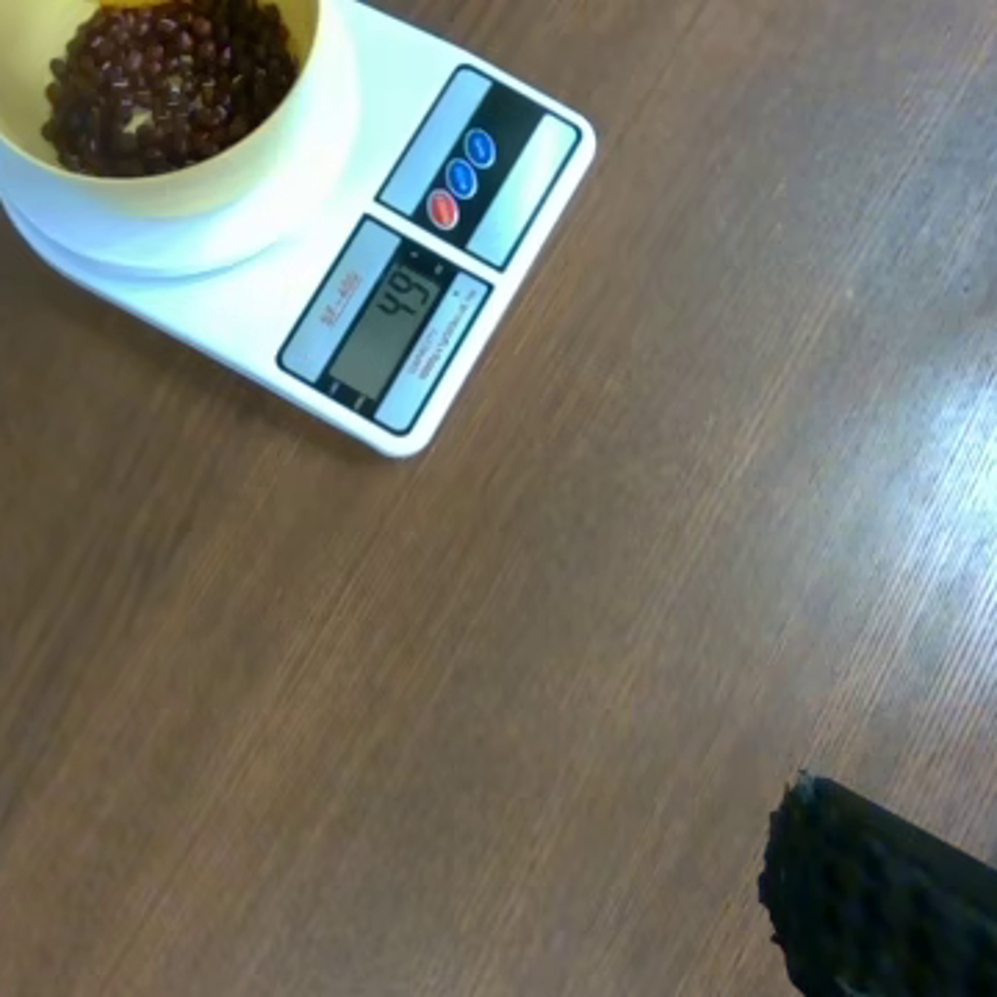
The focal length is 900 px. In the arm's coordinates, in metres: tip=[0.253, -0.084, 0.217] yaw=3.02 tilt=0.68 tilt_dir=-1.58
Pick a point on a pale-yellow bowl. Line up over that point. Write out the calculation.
Pale-yellow bowl: at (6, 42)
Where the gripper would land: (423, 736)
Offset right in the picture ≈ -0.138 m
Offset up in the picture ≈ 0.231 m
Picture right, in the arm's axes = (cos(yaw), sin(yaw)) = (cos(3.02), sin(3.02)) = (-0.993, 0.121)
Picture up, in the arm's axes = (-sin(yaw), cos(yaw)) = (-0.121, -0.993)
Move = offset right × picture right + offset up × picture up = -0.138 × (-0.993, 0.121) + 0.231 × (-0.121, -0.993) = (0.109, -0.246) m
Target = tip + move = (0.253, -0.084) + (0.109, -0.246) = (0.362, -0.330) m
Length of the move = √(0.109² + (-0.246)²) = 0.269 m
Already lined up (within 0.02 m)? 0.269 ≥ 0.02, so no
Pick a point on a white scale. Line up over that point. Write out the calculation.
White scale: at (339, 286)
Where the gripper would land: (423, 736)
Offset right in the picture ≈ -0.029 m
Offset up in the picture ≈ 0.161 m
Picture right, in the arm's axes = (cos(yaw), sin(yaw)) = (cos(3.02), sin(3.02)) = (-0.993, 0.121)
Picture up, in the arm's axes = (-sin(yaw), cos(yaw)) = (-0.121, -0.993)
Move = offset right × picture right + offset up × picture up = -0.029 × (-0.993, 0.121) + 0.161 × (-0.121, -0.993) = (0.009, -0.163) m
Target = tip + move = (0.253, -0.084) + (0.009, -0.163) = (0.262, -0.247) m
Length of the move = √(0.009² + (-0.163)²) = 0.163 m
Already lined up (within 0.02 m)? 0.163 ≥ 0.02, so no
